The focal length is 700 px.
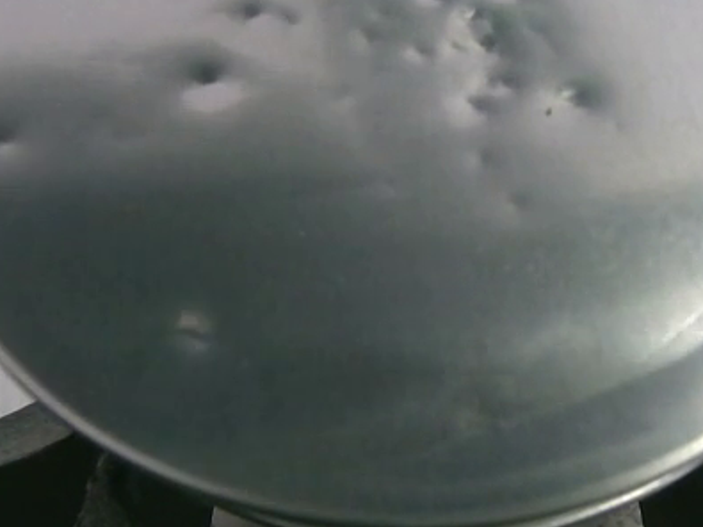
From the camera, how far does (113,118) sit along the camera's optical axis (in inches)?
2.53

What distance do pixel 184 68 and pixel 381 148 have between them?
0.066 ft

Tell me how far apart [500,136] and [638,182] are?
0.50 inches

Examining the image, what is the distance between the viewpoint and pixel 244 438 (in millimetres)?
56

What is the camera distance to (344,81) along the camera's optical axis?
0.065m

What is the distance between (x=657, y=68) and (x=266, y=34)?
3.7cm

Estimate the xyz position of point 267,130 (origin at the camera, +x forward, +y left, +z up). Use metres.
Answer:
(0.064, 0.007, 0.012)

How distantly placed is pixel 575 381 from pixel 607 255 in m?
0.011

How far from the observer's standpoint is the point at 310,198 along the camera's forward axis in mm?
61

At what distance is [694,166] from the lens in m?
0.058

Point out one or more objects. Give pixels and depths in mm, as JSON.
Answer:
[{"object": "round dented silver metal lid", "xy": [431, 159], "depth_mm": 61}]

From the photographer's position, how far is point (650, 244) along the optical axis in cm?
5.7

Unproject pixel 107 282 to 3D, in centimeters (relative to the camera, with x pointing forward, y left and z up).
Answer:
(6.1, 2.0, -0.1)

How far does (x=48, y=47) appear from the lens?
0.066 metres

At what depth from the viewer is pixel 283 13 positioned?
68mm
